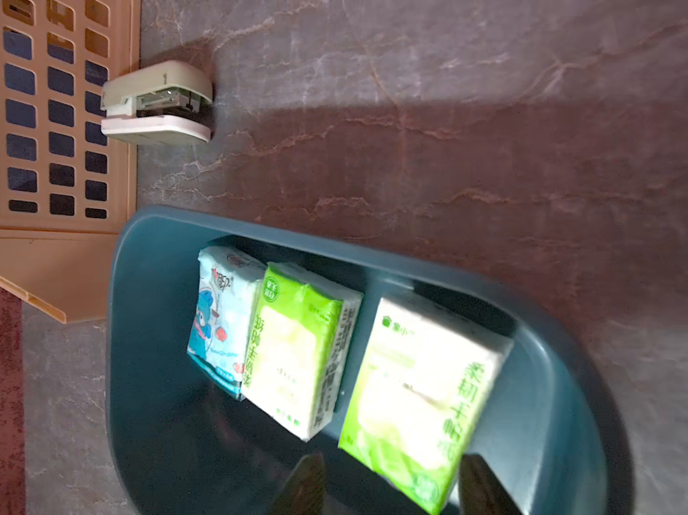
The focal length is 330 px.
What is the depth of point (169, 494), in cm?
19.6
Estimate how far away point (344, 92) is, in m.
0.180
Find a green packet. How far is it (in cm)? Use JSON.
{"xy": [433, 360], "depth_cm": 13.1}
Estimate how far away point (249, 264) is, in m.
0.197
